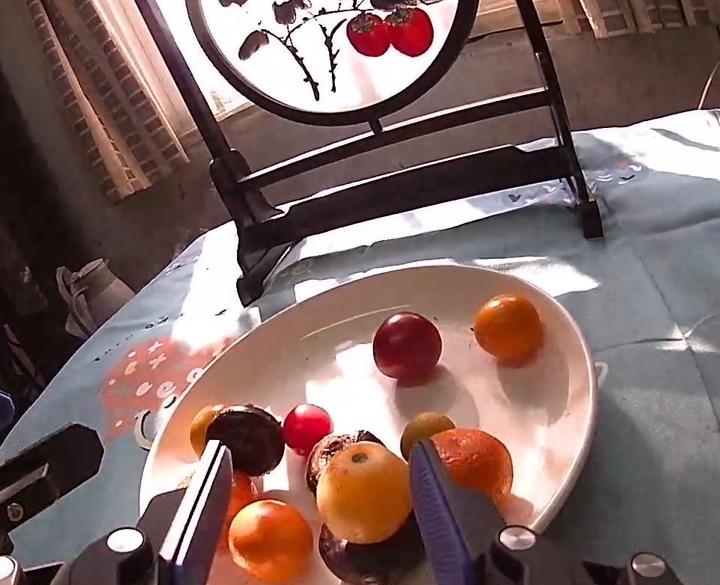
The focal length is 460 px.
the spot at pixel (524, 176) or the spot at pixel (681, 557) farther away ... spot at pixel (524, 176)
sensor-to-spot at pixel (186, 96) distance (centimeters) ... 43.7
estimated depth of the spot at pixel (15, 353) (centimeters) ... 159.5
the spot at pixel (186, 96) distance from the spot at pixel (524, 176) (centimeters) ... 35.2
Euclidean the spot at pixel (15, 353)–the spot at pixel (362, 527) (centimeters) ... 209.8
the spot at pixel (490, 457) depth from viewpoint (centimeters) ... 16.4
sensor-to-spot at pixel (246, 495) distance (centimeters) ... 21.0
